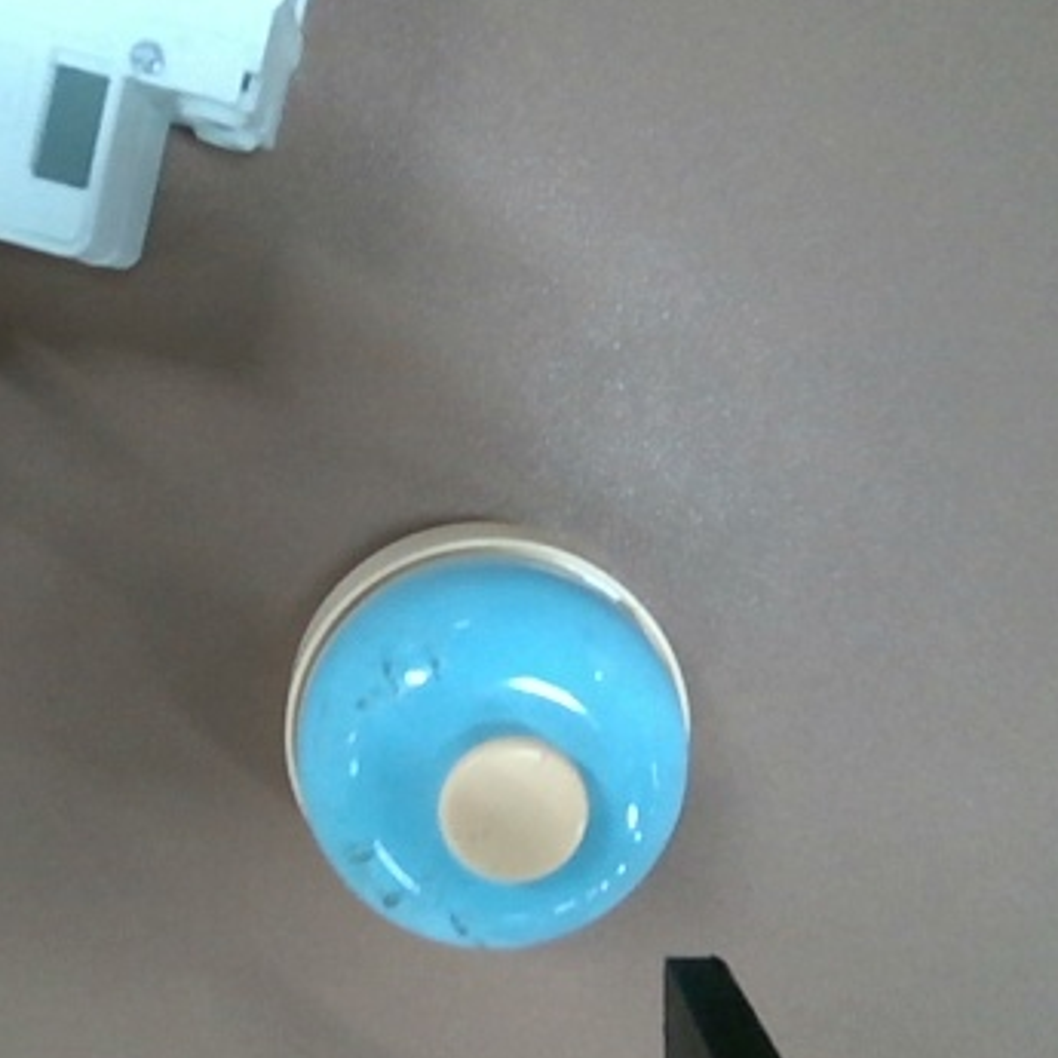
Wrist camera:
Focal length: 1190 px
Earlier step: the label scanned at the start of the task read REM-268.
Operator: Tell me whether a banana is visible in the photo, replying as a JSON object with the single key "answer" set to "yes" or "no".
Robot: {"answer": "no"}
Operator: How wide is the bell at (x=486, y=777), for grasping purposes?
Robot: I'd say 0.060 metres.
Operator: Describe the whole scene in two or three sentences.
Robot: A shiny blue, rounded object with a beige knob and a beige rim sits on a plain brownish-grey surface. Part of a white device with a small grey rectangular panel shows in the top left corner. A black tip pokes in at the bottom edge.
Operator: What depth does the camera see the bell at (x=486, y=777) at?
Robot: The bell at (x=486, y=777) sits about 0.160 metres away.
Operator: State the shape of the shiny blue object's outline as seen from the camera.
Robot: Round, roughly circular
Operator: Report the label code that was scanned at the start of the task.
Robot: The label scanned at the start read REM-268.
